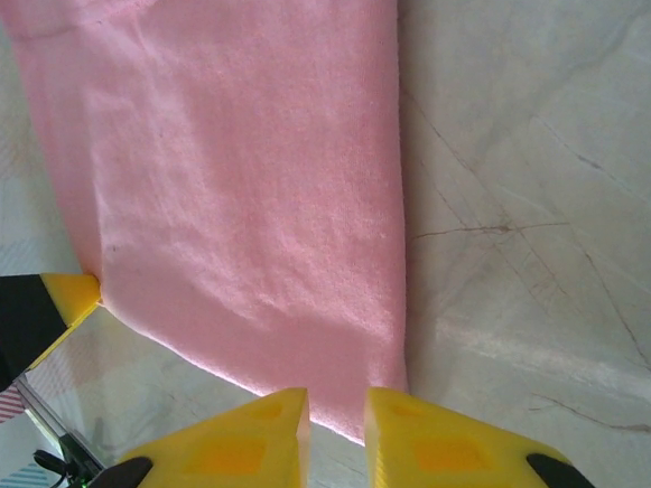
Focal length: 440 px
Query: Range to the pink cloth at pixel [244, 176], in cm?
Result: 16.2 cm
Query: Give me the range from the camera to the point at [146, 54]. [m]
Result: 0.181 m
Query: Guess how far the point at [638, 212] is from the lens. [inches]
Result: 3.4 in
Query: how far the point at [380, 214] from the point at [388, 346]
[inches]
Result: 1.7 in
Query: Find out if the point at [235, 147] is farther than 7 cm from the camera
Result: yes
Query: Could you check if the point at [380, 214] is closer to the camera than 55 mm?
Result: no
